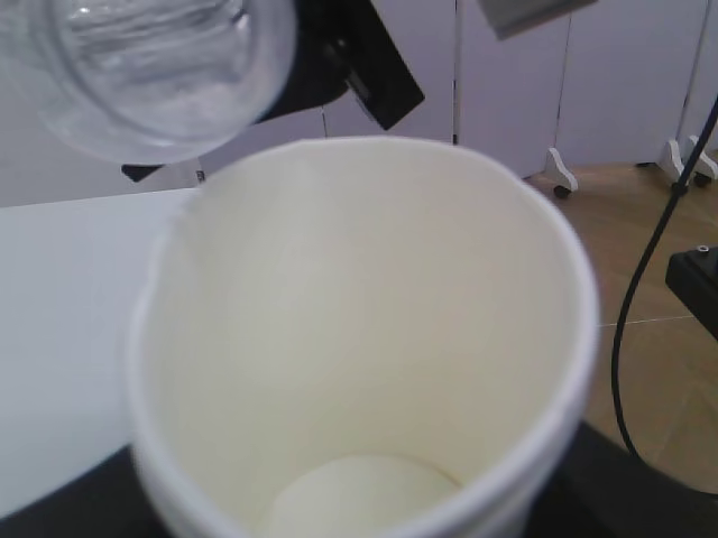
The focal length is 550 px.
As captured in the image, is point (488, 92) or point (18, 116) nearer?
point (18, 116)

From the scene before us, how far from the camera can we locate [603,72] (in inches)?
73.67

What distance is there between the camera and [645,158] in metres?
2.110

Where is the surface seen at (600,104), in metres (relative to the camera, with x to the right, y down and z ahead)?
(0.844, -0.510, 1.943)

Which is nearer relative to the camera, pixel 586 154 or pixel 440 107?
pixel 440 107

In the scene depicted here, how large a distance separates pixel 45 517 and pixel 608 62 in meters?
2.092

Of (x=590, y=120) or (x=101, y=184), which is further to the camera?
(x=590, y=120)

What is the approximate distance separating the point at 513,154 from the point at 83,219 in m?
1.685

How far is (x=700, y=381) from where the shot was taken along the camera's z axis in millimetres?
1257

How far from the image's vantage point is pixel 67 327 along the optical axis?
0.397 meters

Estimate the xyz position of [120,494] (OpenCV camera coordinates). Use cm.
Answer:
(-3.0, 3.1, 7.0)

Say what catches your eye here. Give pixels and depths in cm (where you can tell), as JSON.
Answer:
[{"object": "paper cup", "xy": [359, 337], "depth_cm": 13.1}, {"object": "hanging cable", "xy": [640, 270]}]

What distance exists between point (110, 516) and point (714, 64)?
2.308 meters

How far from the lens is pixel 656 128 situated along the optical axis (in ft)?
6.692

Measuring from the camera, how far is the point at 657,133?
6.738 feet

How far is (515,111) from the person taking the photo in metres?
1.875

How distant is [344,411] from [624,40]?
2024mm

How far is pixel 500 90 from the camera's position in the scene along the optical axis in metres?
1.809
